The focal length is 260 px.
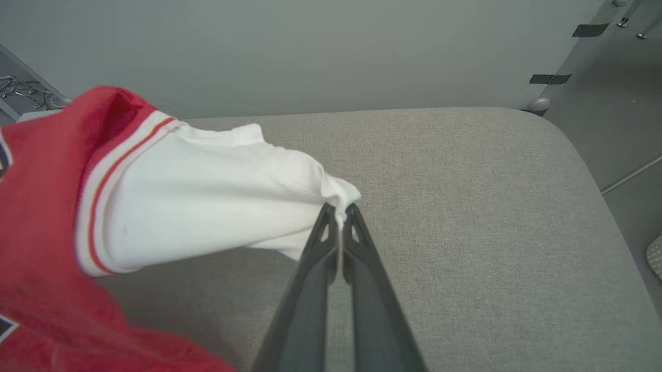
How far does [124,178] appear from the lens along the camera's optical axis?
0.443 ft

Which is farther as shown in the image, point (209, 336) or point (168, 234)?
point (209, 336)

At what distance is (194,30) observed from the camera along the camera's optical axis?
46.5 centimetres

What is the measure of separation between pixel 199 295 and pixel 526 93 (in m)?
0.645

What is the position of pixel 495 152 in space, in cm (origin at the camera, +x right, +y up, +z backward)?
(20.2, 3.8, -30.7)

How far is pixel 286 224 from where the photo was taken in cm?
12.2

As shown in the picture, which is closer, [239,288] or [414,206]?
[239,288]

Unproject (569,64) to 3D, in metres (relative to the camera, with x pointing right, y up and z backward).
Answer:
(0.427, 0.213, -0.433)

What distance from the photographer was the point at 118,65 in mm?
557

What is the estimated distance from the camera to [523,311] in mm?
214

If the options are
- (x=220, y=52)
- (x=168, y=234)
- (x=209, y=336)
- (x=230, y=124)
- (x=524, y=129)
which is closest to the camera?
(x=168, y=234)

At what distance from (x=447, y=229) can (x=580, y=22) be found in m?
0.419

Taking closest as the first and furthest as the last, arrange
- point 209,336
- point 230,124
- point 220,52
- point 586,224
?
1. point 209,336
2. point 586,224
3. point 230,124
4. point 220,52

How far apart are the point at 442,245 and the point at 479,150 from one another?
0.460 feet

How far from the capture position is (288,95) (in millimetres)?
573

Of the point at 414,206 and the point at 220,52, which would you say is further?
the point at 220,52

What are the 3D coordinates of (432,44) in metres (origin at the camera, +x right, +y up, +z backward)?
(0.178, 0.242, -0.436)

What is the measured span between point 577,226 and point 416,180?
0.169 metres

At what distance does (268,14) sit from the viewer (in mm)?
424

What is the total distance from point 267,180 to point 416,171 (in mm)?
216

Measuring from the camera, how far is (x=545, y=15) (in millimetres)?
371

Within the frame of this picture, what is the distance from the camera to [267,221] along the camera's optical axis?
0.123 m

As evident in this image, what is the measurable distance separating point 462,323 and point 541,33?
46.6 cm
